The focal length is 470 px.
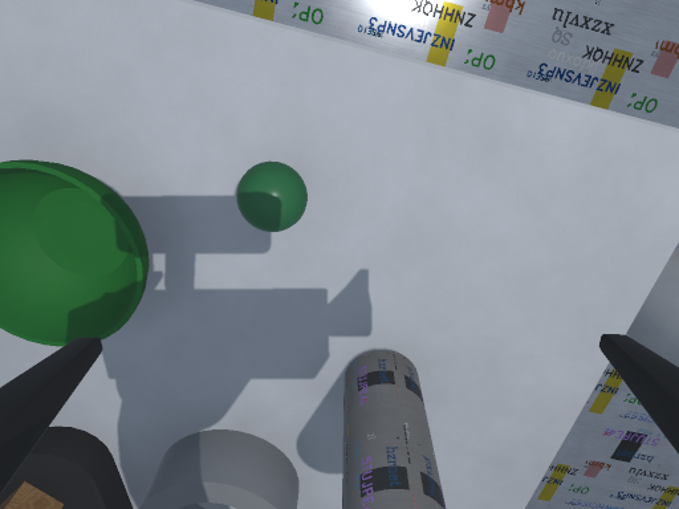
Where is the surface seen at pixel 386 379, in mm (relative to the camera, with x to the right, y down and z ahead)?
(30, 79, 298)

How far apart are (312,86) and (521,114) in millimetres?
119

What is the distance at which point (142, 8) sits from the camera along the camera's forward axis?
24.9 centimetres

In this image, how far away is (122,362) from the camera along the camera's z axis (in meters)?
0.342

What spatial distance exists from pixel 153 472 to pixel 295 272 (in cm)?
22.0

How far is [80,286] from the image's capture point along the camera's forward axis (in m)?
0.306

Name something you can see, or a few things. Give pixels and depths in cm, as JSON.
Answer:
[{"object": "bowl", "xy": [66, 255], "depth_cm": 30.3}, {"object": "can", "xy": [387, 436], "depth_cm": 25.5}, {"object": "ball", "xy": [272, 196], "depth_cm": 24.9}]

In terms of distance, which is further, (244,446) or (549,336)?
(244,446)

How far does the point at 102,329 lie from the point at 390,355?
0.182m

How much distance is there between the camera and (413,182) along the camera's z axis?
0.931 feet

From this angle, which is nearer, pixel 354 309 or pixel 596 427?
pixel 354 309

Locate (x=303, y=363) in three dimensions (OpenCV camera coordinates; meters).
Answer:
(-0.026, 0.078, 0.339)

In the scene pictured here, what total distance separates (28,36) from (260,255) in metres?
0.173

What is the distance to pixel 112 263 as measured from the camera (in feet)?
0.999

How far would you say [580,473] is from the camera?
49.80 inches

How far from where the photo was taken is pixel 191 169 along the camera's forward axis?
0.283 m

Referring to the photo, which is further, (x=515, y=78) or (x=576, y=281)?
(x=515, y=78)

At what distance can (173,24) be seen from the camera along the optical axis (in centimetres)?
25.2
